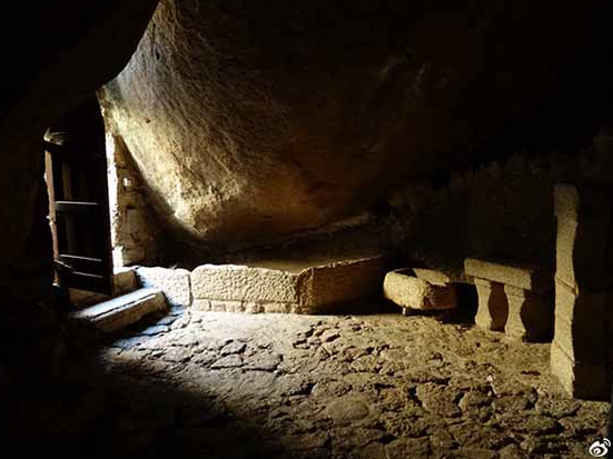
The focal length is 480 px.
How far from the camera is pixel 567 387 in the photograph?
337cm

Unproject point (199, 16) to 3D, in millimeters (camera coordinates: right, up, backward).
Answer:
(-827, 1654, -3700)

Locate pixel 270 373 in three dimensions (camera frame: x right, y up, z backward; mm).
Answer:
(-284, -1157, -3821)

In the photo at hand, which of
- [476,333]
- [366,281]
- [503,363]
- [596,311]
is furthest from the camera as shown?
[366,281]

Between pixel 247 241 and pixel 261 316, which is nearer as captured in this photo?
pixel 261 316

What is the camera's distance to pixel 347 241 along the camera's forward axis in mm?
6252

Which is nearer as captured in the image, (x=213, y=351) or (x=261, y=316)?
(x=213, y=351)

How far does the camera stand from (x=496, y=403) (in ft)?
10.7

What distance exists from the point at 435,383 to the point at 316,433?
1.11 m

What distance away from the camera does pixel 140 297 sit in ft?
17.3

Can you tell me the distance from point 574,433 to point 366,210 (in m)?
3.65

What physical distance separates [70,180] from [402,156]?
11.2 ft

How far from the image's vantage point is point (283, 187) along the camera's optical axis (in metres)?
5.45

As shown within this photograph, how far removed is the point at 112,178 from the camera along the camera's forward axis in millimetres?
5938

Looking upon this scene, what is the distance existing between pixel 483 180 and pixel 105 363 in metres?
4.14

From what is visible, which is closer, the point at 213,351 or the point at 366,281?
the point at 213,351

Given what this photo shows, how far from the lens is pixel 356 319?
5.12 metres

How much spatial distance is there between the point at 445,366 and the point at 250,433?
1.75 metres

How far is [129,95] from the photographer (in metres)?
5.15

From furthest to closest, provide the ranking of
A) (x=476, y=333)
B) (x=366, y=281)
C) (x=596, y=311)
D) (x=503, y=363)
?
(x=366, y=281)
(x=476, y=333)
(x=503, y=363)
(x=596, y=311)

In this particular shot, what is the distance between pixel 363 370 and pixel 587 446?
161cm

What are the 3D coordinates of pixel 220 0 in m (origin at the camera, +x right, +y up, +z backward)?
(-0.63, 1.68, -3.51)

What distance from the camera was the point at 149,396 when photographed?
347 cm
